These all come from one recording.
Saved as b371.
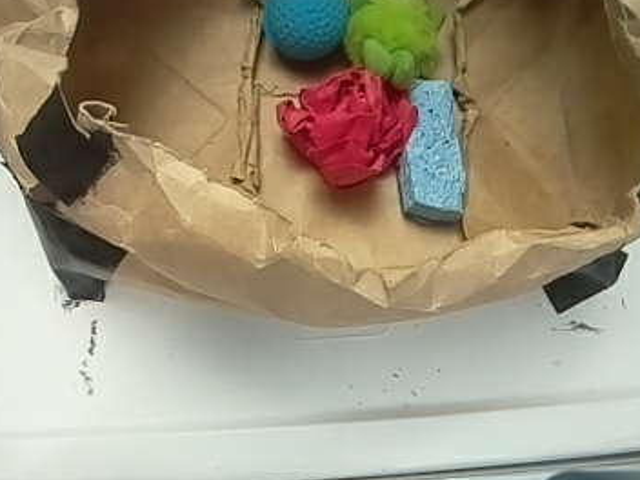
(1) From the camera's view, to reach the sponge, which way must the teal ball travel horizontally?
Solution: right
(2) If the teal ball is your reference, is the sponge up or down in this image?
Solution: down
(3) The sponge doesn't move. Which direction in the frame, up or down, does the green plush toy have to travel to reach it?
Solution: down
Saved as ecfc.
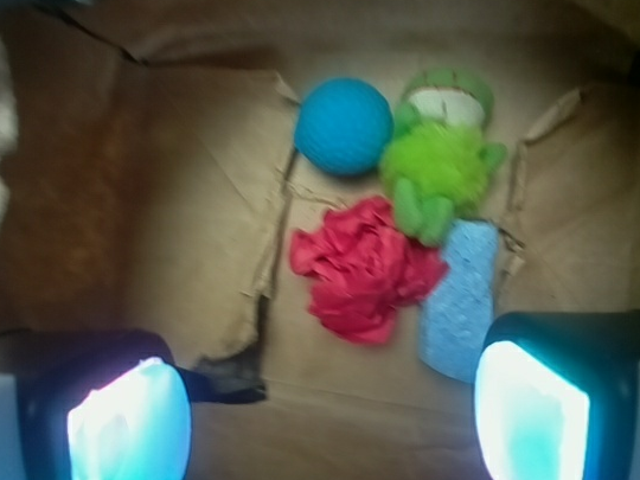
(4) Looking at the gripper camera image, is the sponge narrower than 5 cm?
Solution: Yes
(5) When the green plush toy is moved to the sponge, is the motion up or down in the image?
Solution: down
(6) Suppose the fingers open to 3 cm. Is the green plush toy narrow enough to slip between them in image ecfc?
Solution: No
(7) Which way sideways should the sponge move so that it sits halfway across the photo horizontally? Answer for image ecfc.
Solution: left
